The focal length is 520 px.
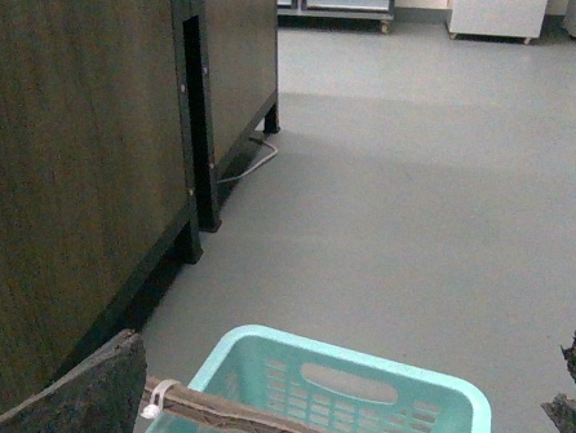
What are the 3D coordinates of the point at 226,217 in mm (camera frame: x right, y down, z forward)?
(-133, 4, 1129)

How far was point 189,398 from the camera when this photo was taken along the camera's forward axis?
357 millimetres

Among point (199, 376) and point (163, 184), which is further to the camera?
point (163, 184)

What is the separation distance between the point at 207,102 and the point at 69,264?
18.01 inches

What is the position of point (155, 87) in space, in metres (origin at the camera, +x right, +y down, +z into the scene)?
(-0.203, -0.197, 0.803)

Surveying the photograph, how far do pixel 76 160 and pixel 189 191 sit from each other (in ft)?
1.23

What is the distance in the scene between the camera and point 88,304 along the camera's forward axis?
65.4 cm

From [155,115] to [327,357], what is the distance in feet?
1.57

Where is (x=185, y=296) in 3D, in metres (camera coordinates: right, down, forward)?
(-0.177, 0.139, 0.891)

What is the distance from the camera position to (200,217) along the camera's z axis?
106.5cm

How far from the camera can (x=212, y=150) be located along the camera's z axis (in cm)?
101.6

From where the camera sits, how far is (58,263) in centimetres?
58.7

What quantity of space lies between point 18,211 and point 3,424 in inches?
20.03

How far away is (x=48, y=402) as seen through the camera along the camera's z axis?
0.07 meters

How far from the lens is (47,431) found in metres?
0.07

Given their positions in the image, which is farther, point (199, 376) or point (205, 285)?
point (205, 285)

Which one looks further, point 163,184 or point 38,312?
point 163,184

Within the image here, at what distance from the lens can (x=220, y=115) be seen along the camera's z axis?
1.07 m

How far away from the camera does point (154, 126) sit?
81.5 cm

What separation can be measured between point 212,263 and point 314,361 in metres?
0.47

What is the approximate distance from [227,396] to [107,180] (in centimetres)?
32.4
